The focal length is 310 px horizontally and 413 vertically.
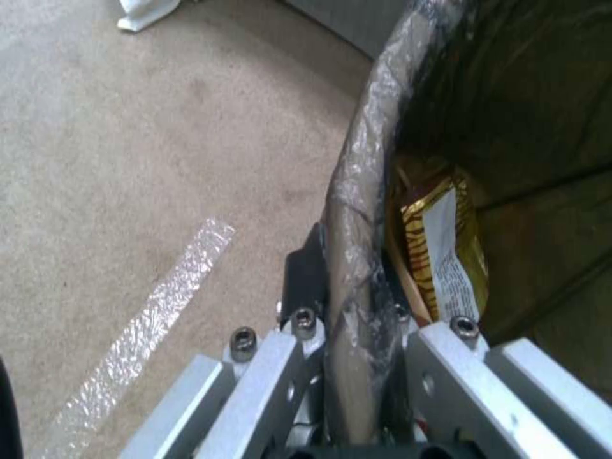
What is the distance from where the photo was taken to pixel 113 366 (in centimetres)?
37.9

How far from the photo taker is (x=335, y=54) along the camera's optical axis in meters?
0.651

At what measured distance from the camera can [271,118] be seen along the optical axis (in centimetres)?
56.5

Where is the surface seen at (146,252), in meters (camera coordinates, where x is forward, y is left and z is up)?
(0.442, 0.224, -0.023)

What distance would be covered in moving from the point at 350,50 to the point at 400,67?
591mm

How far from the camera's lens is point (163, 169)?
501 mm

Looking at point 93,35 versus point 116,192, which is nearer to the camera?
point 116,192

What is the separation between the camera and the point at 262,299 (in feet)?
1.410

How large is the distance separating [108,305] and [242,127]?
295 mm

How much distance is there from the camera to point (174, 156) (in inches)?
20.20

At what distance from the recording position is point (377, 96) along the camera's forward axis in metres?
0.122

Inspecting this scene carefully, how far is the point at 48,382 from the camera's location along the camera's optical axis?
36.4 centimetres

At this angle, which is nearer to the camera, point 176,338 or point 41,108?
point 176,338

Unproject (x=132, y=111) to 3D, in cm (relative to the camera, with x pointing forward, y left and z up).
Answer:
(54.4, 30.2, 15.7)

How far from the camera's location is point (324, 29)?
68.2 cm

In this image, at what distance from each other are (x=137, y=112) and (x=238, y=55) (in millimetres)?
209

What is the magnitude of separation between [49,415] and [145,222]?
206 mm

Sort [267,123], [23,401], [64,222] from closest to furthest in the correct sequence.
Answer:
[23,401] < [64,222] < [267,123]

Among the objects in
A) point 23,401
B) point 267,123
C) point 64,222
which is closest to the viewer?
point 23,401

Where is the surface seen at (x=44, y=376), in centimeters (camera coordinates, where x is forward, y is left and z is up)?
(36.6, 30.8, -12.9)

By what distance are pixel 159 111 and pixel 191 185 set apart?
142mm

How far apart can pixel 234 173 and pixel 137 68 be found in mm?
271

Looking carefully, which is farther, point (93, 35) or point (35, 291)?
point (93, 35)
